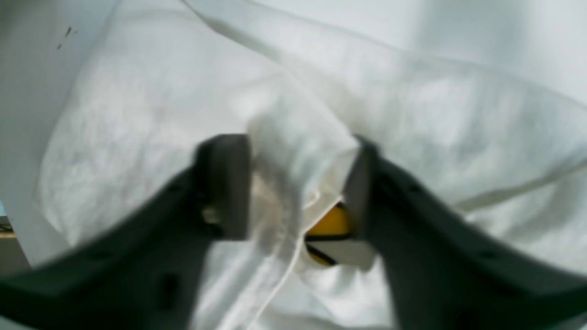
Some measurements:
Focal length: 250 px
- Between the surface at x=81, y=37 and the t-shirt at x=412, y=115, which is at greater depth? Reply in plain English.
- The surface at x=81, y=37 is farther.
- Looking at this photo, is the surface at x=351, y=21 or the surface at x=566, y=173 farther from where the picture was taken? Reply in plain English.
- Farther: the surface at x=351, y=21
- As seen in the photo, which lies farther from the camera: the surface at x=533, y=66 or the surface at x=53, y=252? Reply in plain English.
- It's the surface at x=53, y=252.
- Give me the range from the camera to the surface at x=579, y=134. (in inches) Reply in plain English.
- It's about 4.4 in away.
